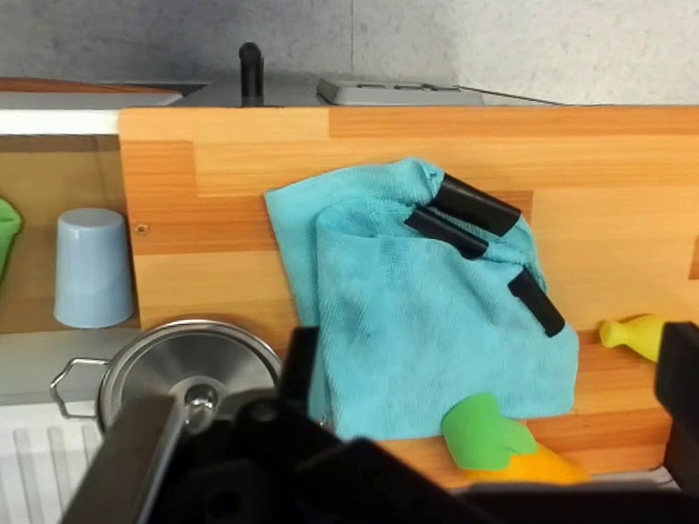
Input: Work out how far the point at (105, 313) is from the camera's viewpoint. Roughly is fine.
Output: 438 mm
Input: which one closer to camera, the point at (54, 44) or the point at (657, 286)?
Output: the point at (657, 286)
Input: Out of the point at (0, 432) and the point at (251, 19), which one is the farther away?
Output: the point at (251, 19)
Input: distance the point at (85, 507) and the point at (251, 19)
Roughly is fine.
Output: 806 mm
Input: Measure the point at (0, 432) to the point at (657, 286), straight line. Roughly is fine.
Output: 392 mm
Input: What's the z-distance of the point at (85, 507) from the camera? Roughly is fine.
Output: 86 mm
